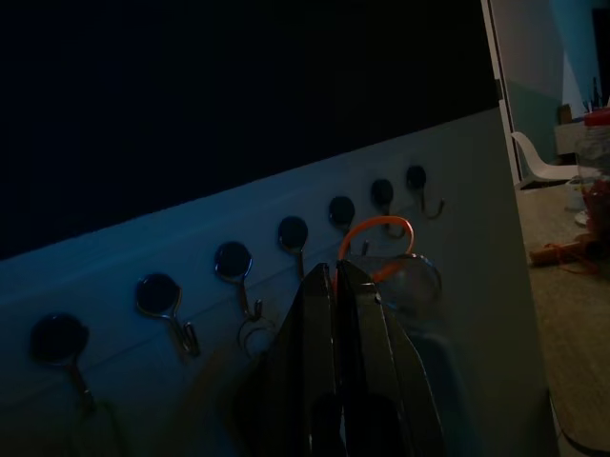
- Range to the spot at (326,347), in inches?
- about 3.1 in
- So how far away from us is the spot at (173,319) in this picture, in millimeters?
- about 183 mm
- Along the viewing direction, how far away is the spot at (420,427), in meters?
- about 0.065 m
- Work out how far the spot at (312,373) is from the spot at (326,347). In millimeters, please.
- about 7 mm
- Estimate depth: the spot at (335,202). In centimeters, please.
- about 24.5 cm
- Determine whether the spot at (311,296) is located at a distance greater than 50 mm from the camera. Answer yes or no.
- yes
